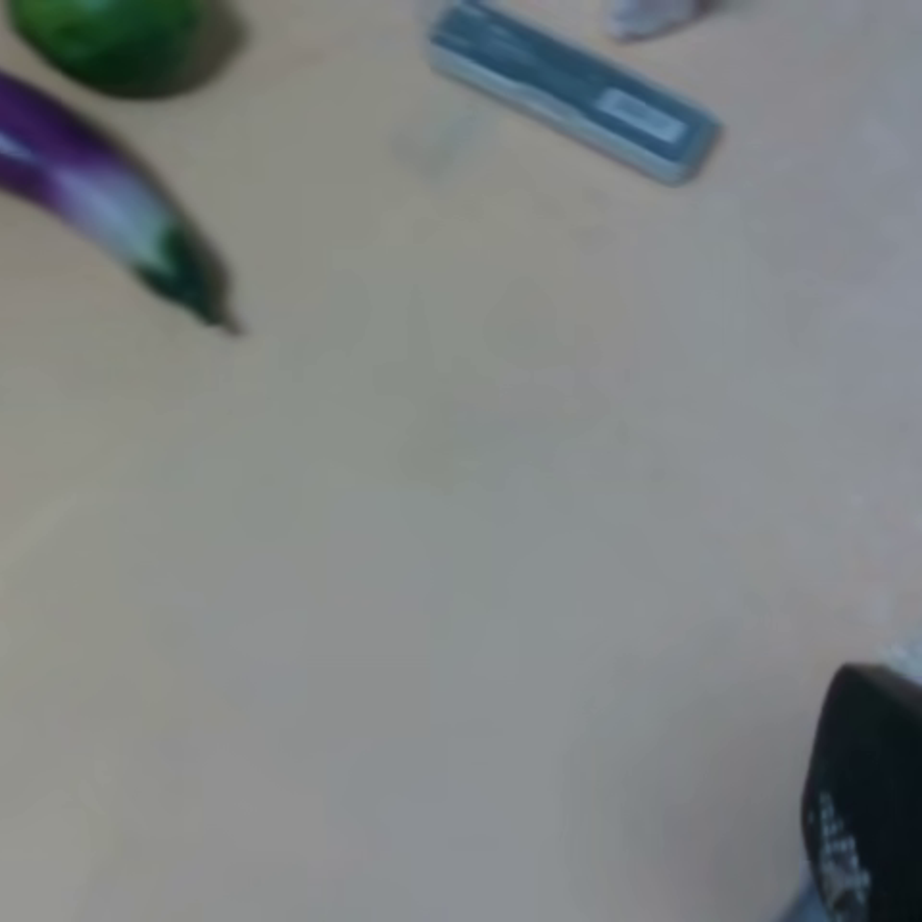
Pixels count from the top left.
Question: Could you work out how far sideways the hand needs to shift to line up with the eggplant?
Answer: 4.4 in to the left

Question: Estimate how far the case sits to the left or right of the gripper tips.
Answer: 4.1 in to the right

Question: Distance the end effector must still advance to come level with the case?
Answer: 15.9 in

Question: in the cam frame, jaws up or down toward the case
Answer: up

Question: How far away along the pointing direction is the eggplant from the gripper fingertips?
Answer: 15.0 in

